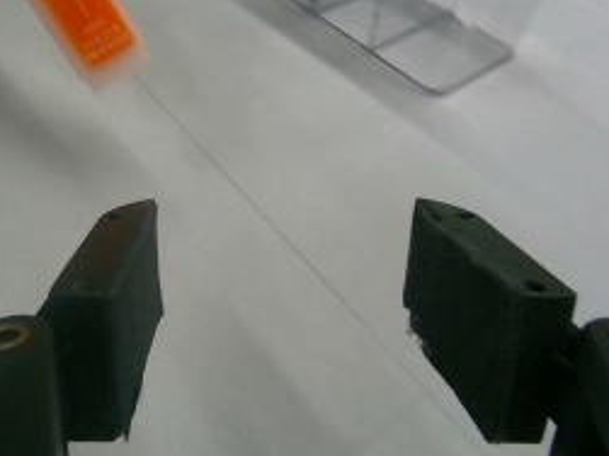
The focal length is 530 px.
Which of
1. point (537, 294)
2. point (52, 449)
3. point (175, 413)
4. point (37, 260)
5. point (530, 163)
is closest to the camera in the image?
point (52, 449)

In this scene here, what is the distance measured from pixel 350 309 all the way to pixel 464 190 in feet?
0.231

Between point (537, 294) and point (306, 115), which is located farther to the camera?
point (306, 115)

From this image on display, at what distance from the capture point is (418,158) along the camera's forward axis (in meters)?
0.219

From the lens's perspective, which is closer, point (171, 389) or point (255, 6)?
point (171, 389)

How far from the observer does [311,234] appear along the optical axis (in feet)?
0.634

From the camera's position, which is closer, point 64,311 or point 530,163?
point 64,311

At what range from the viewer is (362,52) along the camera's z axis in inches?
10.26

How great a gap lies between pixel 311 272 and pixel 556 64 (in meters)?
0.168

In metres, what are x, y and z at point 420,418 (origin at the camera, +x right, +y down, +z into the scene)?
(0.033, 0.054, 0.157)

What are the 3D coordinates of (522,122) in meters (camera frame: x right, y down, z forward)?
(0.092, -0.045, 0.236)

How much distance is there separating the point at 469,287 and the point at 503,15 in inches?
7.29

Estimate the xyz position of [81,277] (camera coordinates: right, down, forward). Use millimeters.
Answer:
(-32, 7, 72)

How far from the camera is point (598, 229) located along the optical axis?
20.4cm

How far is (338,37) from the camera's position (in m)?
0.267

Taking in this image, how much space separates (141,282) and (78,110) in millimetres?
167

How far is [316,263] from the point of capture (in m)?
0.186

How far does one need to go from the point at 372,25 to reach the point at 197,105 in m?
0.091

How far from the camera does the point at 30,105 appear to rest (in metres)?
0.223

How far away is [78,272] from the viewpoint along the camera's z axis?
7.4 centimetres

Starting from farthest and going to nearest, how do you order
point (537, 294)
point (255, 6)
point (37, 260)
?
point (255, 6)
point (37, 260)
point (537, 294)

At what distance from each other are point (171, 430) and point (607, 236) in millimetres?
164

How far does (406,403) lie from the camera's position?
6.27 inches
